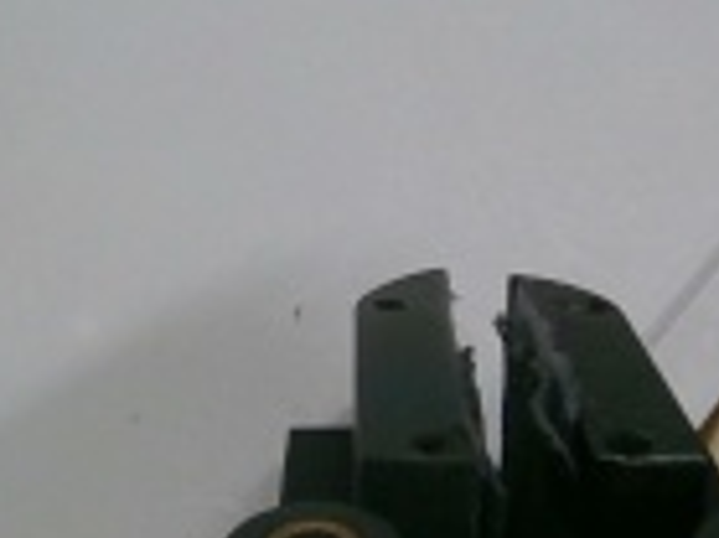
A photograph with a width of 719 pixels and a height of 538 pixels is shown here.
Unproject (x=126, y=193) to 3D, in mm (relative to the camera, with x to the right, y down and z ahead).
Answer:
(-24, -8, 117)

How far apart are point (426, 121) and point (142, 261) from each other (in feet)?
0.128

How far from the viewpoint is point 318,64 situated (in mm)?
133

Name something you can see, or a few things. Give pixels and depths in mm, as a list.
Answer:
- white square lid (49, 69): 122 mm

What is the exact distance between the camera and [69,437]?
10.2cm

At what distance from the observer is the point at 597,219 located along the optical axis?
13.2 cm

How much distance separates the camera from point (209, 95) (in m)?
0.126

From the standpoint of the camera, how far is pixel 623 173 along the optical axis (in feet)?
0.448

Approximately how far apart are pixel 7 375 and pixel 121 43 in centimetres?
4.2

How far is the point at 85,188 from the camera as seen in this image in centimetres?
11.6

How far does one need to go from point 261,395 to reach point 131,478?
0.015m

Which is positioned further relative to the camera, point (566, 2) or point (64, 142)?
point (566, 2)

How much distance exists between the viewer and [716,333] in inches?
4.99

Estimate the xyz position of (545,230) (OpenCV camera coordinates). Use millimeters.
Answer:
(21, -4, 129)

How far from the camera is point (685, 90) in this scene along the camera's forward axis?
5.76 inches

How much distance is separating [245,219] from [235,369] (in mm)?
18
